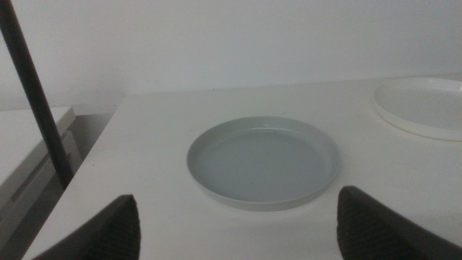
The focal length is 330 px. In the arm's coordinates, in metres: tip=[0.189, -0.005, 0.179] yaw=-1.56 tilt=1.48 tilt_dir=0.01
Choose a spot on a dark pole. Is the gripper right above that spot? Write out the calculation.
Dark pole: at (36, 93)
Spot straight below the gripper: below the image
Error right in the image ≈ -0.241 m
Error up in the image ≈ 0.290 m
Image right, in the arm's axes = (cos(yaw), sin(yaw)) = (cos(-1.56), sin(-1.56)) = (0.011, -1.000)
Image up, in the arm's axes = (-sin(yaw), cos(yaw)) = (1.000, 0.011)
Move = error right × image right + error up × image up = -0.241 × (0.011, -1.000) + 0.290 × (1.000, 0.011) = (0.287, 0.244) m
Goal = tip + move = (0.189, -0.005) + (0.287, 0.244) = (0.476, 0.239) m
Distance to move = √(0.287² + 0.244²) = 0.377 m
Lined up (within 0.02 m)? 0.377 ≥ 0.02, so no
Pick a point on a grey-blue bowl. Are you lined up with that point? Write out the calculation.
Grey-blue bowl: at (263, 162)
Spot straight below the gripper: below the image
Error right in the image ≈ 0.029 m
Error up in the image ≈ 0.252 m
Image right, in the arm's axes = (cos(yaw), sin(yaw)) = (cos(-1.56), sin(-1.56)) = (0.011, -1.000)
Image up, in the arm's axes = (-sin(yaw), cos(yaw)) = (1.000, 0.011)
Move = error right × image right + error up × image up = 0.029 × (0.011, -1.000) + 0.252 × (1.000, 0.011) = (0.252, -0.026) m
Goal = tip + move = (0.189, -0.005) + (0.252, -0.026) = (0.441, -0.031) m
Distance to move = √(0.252² + (-0.026)²) = 0.253 m
Lined up (within 0.02 m)? 0.253 ≥ 0.02, so no
